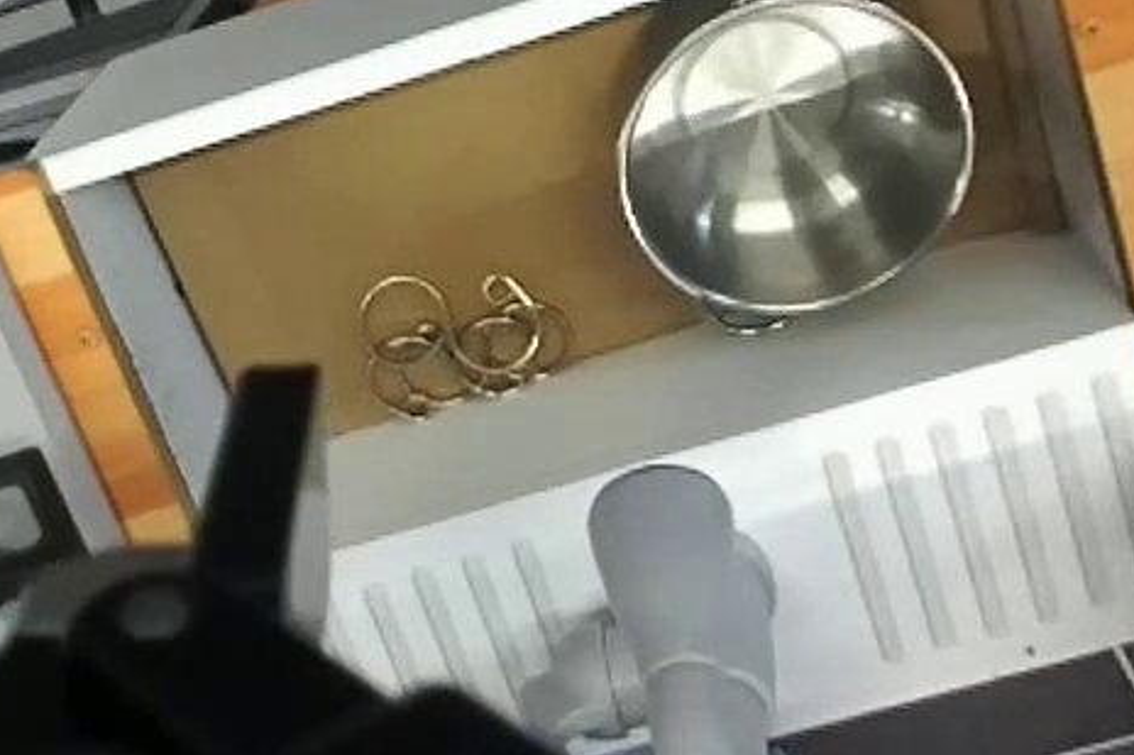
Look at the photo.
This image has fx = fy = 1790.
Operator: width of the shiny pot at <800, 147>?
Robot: 12.2 centimetres or so.
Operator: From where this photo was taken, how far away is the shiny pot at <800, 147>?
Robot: About 63.7 centimetres.
